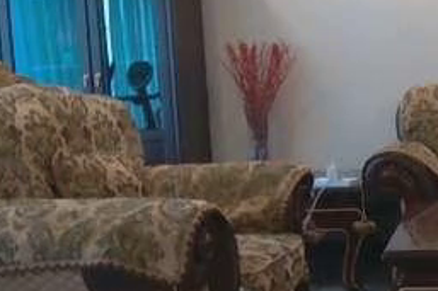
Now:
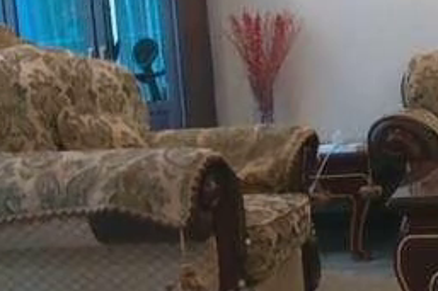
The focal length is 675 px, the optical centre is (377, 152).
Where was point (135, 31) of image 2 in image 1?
[130, 55]
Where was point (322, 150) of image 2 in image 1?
[317, 184]
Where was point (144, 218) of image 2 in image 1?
[138, 274]
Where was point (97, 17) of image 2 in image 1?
[93, 44]
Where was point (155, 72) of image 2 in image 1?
[150, 94]
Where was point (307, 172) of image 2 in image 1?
[301, 209]
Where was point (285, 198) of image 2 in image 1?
[279, 240]
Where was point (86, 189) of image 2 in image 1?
[80, 242]
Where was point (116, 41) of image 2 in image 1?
[111, 64]
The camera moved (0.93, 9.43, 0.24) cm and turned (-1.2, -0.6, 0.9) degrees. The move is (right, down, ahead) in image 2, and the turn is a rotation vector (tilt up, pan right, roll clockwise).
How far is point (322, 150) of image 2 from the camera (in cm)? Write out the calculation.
In image 1: (317, 184)
Lens distortion: small
Without the rotation = (317, 184) rotated by (1.2, 0.6, -0.9) degrees = (325, 171)
Parallax in y = 171 - 150 = 21 px
Pixels from centre = 171 - 152 = 19 px
Depth = (focal length × move down - pixels from centre × move ahead) / parallax = (675 × 9.43 - 19 × 0.24) / 21 = (6365.25 - 4.56) / 21 = 6360.69 / 21 = 302.9 cm
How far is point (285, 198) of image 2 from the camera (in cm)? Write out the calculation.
In image 1: (279, 240)
Lens distortion: small
Without the rotation = (279, 240) rotated by (1.2, 0.6, -0.9) degrees = (288, 227)
Parallax in y = 227 - 198 = 29 px
Pixels from centre = 227 - 152 = 75 px
Depth = (focal length × move down - pixels from centre × move ahead) / parallax = (675 × 9.43 - 75 × 0.24) / 29 = (6365.25 - 18) / 29 = 6347.25 / 29 = 218.9 cm
